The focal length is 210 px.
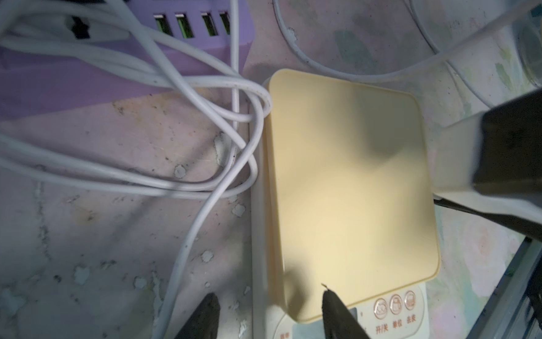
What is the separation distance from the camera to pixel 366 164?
129mm

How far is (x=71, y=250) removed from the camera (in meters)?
0.095

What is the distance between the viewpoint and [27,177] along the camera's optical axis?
0.092 m

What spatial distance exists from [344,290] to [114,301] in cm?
11.7

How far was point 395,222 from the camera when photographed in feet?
0.434

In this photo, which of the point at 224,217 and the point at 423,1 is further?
the point at 423,1

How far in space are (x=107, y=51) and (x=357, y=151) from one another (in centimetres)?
12.9

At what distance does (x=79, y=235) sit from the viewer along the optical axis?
96 mm

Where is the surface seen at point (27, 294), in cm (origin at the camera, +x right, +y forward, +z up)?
(-10.6, 8.7, -5.0)

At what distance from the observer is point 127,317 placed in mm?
98

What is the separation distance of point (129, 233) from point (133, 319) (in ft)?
0.130

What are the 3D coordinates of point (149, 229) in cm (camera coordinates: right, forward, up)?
(-6.4, 10.7, -3.0)

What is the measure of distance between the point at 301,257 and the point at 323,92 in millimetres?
89

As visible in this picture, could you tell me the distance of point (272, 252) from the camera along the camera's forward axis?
4.32 inches

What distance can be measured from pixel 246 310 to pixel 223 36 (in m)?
0.142

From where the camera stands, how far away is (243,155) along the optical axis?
0.103m

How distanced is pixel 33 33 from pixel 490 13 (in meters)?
0.495

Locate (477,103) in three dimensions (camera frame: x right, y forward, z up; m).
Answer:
(0.261, 0.264, 0.077)

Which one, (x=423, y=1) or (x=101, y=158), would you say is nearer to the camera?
(x=101, y=158)

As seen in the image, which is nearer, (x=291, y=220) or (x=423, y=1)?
(x=291, y=220)

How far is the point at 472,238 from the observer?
0.223 meters
